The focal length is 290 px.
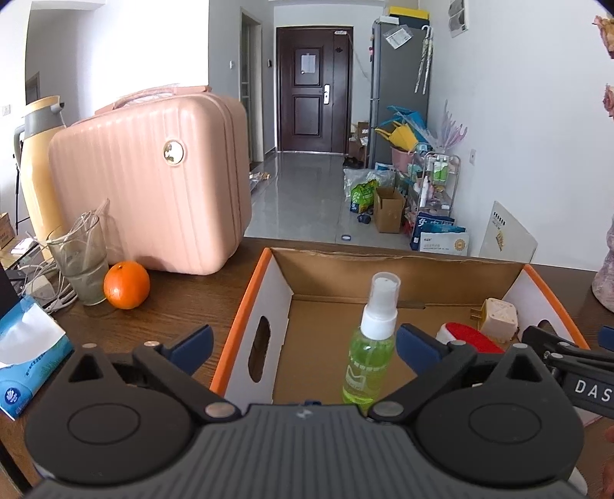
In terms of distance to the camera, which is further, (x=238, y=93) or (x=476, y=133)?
(x=238, y=93)

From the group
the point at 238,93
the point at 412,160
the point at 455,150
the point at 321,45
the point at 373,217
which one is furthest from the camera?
the point at 321,45

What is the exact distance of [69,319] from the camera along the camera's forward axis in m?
0.29

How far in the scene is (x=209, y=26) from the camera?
5.962 ft

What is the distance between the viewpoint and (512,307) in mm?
273

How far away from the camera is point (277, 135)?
14.336 feet

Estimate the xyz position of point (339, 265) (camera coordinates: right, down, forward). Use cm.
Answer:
(3.8, 1.0, 31.5)

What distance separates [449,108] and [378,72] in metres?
0.88

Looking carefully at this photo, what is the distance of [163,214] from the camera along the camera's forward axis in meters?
0.32

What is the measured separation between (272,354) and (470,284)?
24.6cm

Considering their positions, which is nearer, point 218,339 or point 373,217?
point 218,339

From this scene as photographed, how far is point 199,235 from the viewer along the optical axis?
329 millimetres

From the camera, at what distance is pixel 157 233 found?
0.33 meters

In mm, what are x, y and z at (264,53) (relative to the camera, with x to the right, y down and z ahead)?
(-572, -2796, 3234)

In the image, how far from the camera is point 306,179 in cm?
328.2

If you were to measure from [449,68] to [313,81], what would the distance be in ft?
8.74

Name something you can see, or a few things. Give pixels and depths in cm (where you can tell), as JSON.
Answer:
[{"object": "cardboard box", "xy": [246, 307], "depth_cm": 22.8}, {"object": "green spray bottle", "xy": [370, 357], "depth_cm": 18.1}, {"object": "cream plug adapter", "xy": [499, 321], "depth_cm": 25.9}, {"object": "glass", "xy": [83, 261]}, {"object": "red-topped brush", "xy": [468, 340]}, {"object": "pink suitcase", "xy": [154, 184], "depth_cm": 29.5}]

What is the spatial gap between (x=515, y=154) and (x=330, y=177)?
2.48m
